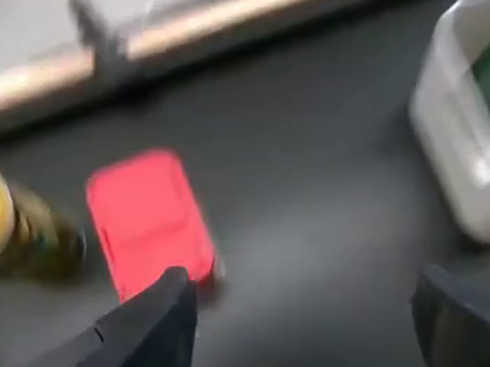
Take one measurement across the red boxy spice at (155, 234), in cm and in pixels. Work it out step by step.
Actual size ≈ 5.0 cm
Endpoints: (103, 251), (203, 219)
Apparent size = √((203 − 103)² + (251 − 219)²) = 105 px
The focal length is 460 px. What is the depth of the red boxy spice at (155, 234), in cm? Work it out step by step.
Distance from the camera = focal length × actual size ÷ apparent size = 460 × 5.0 ÷ 105 = 21.9 cm
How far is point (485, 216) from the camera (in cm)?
28.9
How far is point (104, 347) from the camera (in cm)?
6.7
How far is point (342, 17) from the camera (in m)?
0.348
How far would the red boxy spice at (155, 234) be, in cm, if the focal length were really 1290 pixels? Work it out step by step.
Distance from the camera = focal length × actual size ÷ apparent size = 1290 × 5.0 ÷ 105 = 61.4 cm
